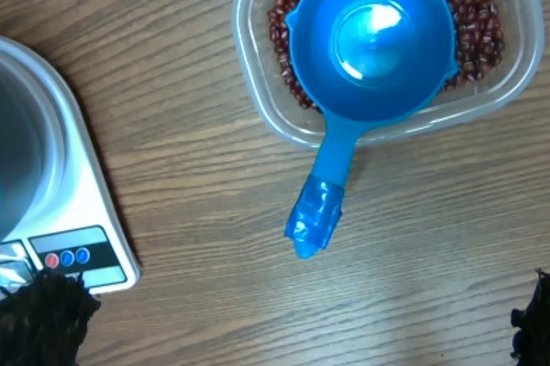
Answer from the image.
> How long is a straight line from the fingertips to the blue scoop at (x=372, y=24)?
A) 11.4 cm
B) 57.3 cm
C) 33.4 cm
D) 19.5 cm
D
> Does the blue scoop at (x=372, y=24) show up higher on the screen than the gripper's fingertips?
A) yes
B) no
A
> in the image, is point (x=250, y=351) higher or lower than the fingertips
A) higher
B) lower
B
